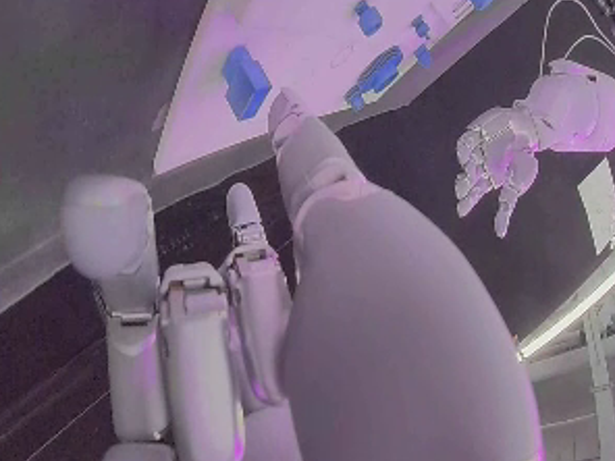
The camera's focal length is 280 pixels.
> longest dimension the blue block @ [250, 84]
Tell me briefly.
At its longest, the blue block @ [250, 84] measures roughly 3.0 cm.
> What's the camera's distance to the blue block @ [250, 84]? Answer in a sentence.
Looking through the camera, the blue block @ [250, 84] is about 12.2 cm away.
